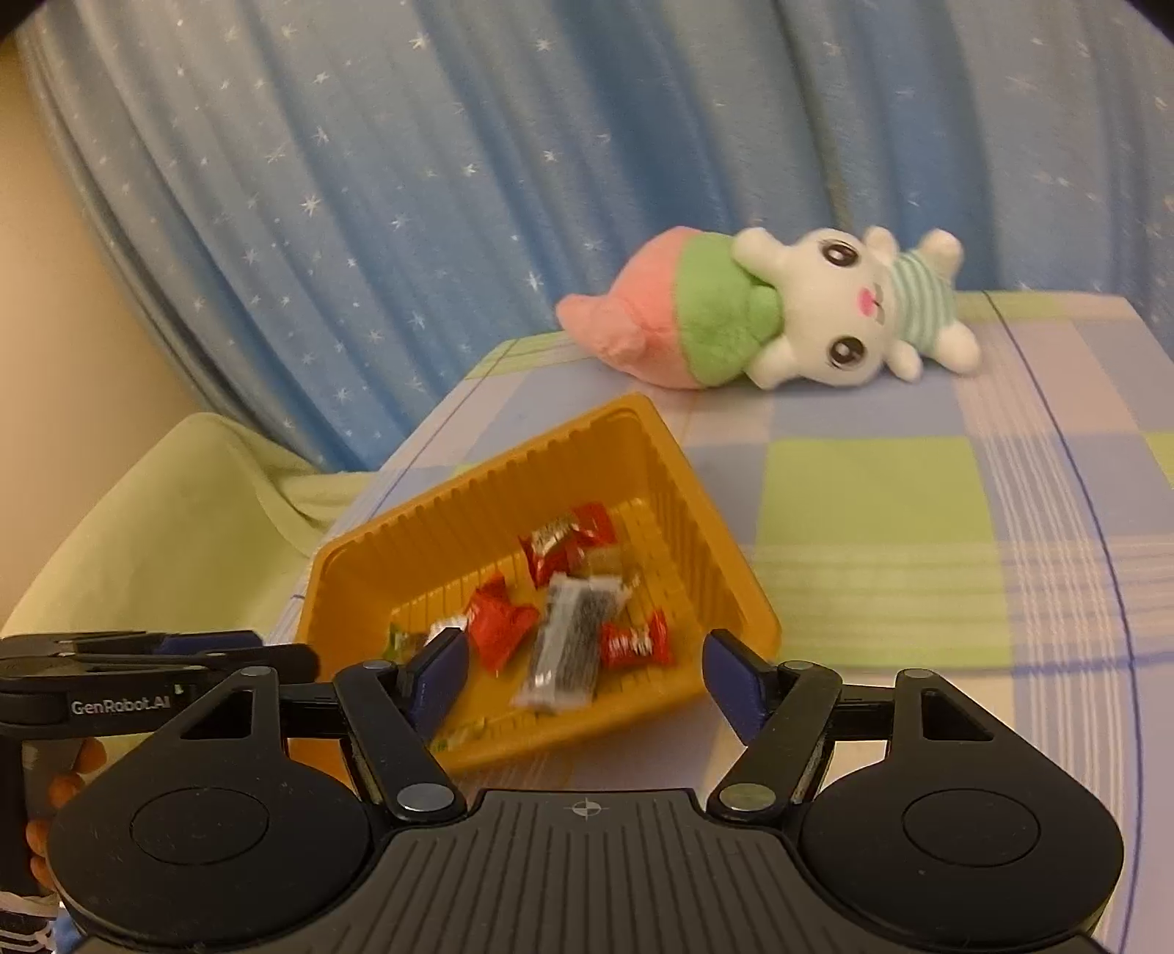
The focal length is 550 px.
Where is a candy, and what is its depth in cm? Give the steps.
Position in the image: (642, 643)
Opposite edges: (600, 650), (668, 636)
Size in the image = √((668 − 600)² + (650 − 636)²) = 69 px
Actual size ≈ 3.7 cm
Distance = focal length × actual size ÷ size in the image = 550 × 3.7 ÷ 69 = 29.5 cm
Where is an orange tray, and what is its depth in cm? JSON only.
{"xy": [409, 568], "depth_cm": 39.4}
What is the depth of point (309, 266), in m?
0.853
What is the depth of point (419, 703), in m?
0.100
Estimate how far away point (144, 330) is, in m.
1.094
